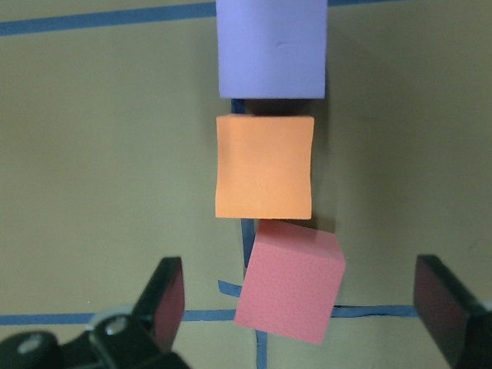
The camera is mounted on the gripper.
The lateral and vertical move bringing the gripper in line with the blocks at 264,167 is 17 mm left and 26 mm up.
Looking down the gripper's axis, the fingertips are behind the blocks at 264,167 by 74 mm.
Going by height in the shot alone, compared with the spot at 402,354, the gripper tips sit higher.
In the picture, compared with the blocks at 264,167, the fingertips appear lower.
